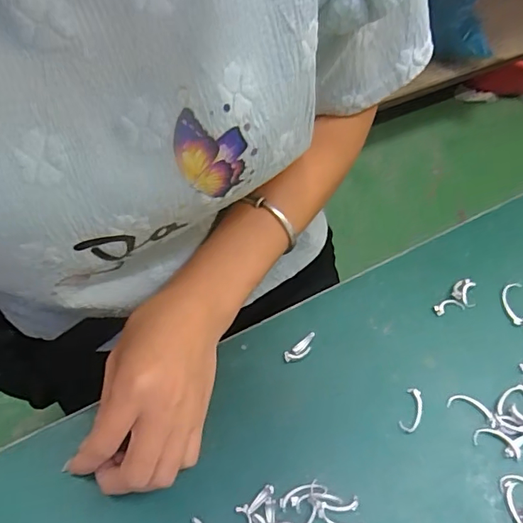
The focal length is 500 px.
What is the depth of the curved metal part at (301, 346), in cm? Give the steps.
Edges: (283, 359), (315, 336)
Actual size ≈ 2.8 cm
Apparent size = √((315 − 283)² + (359 − 336)²) = 39 px
Depth = focal length × actual size / apparent size = 500 × 2.8 / 39 = 35.9 cm
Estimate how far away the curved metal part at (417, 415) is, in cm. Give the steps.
Edges: (418, 389), (407, 433)
Actual size ≈ 3.1 cm
Apparent size = √((418 − 407)² + (433 − 389)²) = 45 px
Depth = focal length × actual size / apparent size = 500 × 3.1 / 45 = 34.4 cm
